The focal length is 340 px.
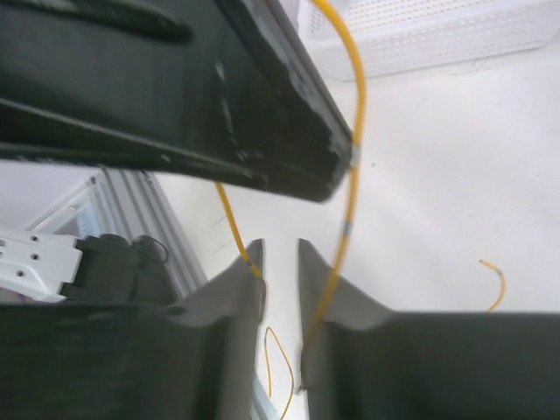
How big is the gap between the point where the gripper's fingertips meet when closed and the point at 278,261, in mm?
297

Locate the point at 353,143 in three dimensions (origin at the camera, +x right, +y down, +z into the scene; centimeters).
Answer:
(1.2, -1.2, 6.4)

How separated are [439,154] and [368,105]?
13.0 centimetres

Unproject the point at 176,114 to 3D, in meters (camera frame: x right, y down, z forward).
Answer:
(-0.017, -0.015, 0.054)

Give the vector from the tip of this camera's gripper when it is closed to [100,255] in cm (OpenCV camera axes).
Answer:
(-19.1, 3.2, 20.5)

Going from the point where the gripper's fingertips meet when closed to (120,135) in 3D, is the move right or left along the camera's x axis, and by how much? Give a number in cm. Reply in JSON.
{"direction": "left", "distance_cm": 2.4}

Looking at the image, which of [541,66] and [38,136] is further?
[541,66]

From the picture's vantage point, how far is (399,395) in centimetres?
4.0

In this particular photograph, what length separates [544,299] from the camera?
33.7 cm

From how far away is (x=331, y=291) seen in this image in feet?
0.305

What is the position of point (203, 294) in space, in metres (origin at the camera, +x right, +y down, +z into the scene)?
(-0.022, 0.023, 0.091)

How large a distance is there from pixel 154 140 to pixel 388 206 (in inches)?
15.82

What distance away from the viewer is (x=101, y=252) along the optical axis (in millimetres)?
357

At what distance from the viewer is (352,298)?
0.088 m

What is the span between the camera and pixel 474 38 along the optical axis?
44.1 centimetres

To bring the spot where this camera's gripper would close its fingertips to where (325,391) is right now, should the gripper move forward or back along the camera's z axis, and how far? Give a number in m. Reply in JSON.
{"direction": "back", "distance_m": 0.070}

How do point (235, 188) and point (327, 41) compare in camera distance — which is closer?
point (327, 41)

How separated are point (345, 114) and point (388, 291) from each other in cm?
26.9

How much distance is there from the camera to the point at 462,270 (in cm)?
37.0

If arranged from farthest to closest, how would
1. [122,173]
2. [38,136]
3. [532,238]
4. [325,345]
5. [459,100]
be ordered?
[122,173] → [459,100] → [532,238] → [325,345] → [38,136]

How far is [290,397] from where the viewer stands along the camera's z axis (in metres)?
0.367

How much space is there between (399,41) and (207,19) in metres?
0.472

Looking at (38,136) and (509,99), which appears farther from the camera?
(509,99)

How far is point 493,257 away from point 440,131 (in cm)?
17.6

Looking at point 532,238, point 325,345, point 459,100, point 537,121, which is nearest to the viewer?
point 325,345

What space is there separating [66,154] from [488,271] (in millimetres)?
403

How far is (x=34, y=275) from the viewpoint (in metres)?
0.307
